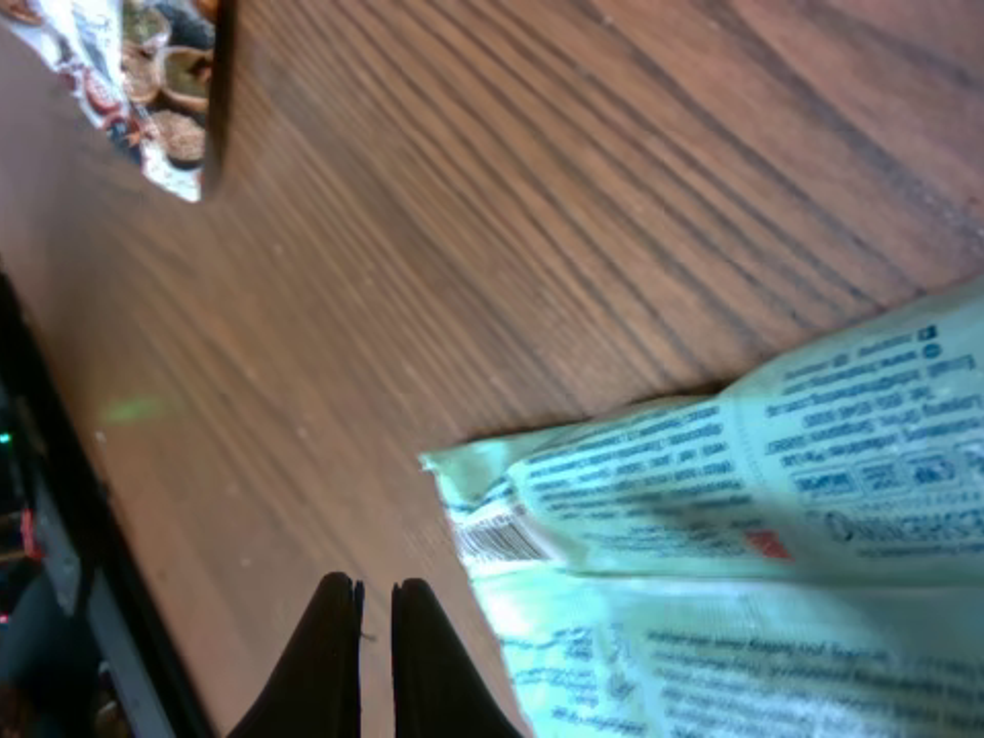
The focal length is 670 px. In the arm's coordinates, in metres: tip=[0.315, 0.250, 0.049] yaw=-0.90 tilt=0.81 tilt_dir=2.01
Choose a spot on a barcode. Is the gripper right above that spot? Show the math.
Barcode: pixel (490, 542)
Where the gripper would land: (592, 494)
Gap right in the image: about -0.025 m
Gap up in the image: about -0.022 m
Image right, in the arm's axes = (cos(yaw), sin(yaw)) = (cos(-0.90), sin(-0.90)) = (0.622, -0.783)
Image up, in the arm's axes = (-sin(yaw), cos(yaw)) = (0.783, 0.622)
Move = gap right * image right + gap up * image up = -0.025 * (0.622, -0.783) + (-0.022) * (0.783, 0.622) = (-0.033, 0.006) m
New position = tip + move = (0.315, 0.250) + (-0.033, 0.006) = (0.282, 0.256) m
Distance to move = sqrt((-0.033)^2 + 0.006^2) = 0.034 m
Lined up (within 0.02 m)? 0.034 >= 0.02, so no
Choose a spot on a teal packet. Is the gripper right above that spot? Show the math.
Teal packet: pixel (808, 511)
Where the gripper would land: (592, 494)
Gap right in the image: about 0.038 m
Gap up in the image: about 0.012 m, after correcting for the viewing angle (in raw pixels, the point is below the landing spot)
Image right, in the arm's axes = (cos(yaw), sin(yaw)) = (cos(-0.90), sin(-0.90)) = (0.622, -0.783)
Image up, in the arm's axes = (-sin(yaw), cos(yaw)) = (0.783, 0.622)
Move = gap right * image right + gap up * image up = 0.038 * (0.622, -0.783) + 0.012 * (0.783, 0.622) = (0.033, -0.022) m
New position = tip + move = (0.315, 0.250) + (0.033, -0.022) = (0.348, 0.228) m
Distance to move = sqrt(0.033^2 + (-0.022)^2) = 0.040 m
Lined up (within 0.02 m)? 0.040 >= 0.02, so no
